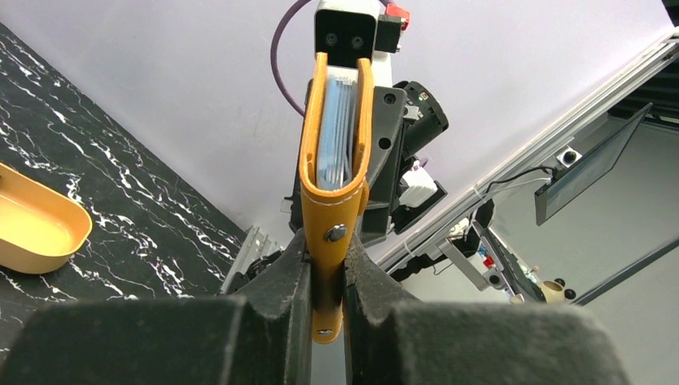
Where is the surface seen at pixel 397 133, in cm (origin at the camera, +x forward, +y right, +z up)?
(21.8, 4.0, 3.9)

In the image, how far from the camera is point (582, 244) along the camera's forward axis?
114.37 inches

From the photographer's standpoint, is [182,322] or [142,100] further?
[142,100]

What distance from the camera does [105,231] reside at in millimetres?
514

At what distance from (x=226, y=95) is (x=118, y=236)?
0.355 metres

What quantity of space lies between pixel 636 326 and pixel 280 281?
317.1 cm

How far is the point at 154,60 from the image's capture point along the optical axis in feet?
2.303

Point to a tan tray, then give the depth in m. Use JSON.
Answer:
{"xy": [35, 225], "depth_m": 0.438}

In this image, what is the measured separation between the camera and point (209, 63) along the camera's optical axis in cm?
70.4

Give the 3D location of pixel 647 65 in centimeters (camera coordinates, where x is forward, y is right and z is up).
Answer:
(68.0, 62.4, 25.9)

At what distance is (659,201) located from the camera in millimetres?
2752

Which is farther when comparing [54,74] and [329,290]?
[54,74]

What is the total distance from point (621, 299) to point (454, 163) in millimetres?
2623

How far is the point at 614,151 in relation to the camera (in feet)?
2.454

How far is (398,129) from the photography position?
0.220m

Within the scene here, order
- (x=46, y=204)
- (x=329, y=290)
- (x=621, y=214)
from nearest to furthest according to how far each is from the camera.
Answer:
1. (x=329, y=290)
2. (x=46, y=204)
3. (x=621, y=214)

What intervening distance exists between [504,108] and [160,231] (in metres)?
0.720

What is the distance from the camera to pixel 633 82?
2.268 ft
